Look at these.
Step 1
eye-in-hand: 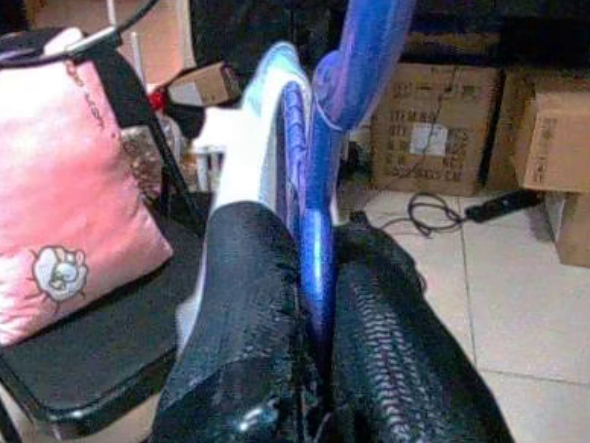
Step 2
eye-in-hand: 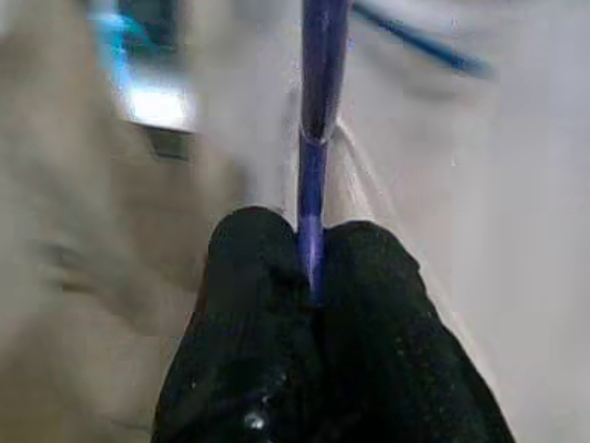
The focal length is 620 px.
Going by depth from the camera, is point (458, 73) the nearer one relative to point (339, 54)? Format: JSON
{"value": false}
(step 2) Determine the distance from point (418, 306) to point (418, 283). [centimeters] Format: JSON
{"value_cm": 0.8}
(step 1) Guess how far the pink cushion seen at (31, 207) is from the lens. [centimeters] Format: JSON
{"value_cm": 80.8}
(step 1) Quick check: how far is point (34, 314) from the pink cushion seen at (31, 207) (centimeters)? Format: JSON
{"value_cm": 14.8}
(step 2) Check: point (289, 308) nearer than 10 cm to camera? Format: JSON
{"value": true}
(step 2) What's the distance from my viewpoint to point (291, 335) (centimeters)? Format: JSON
{"value_cm": 6.6}
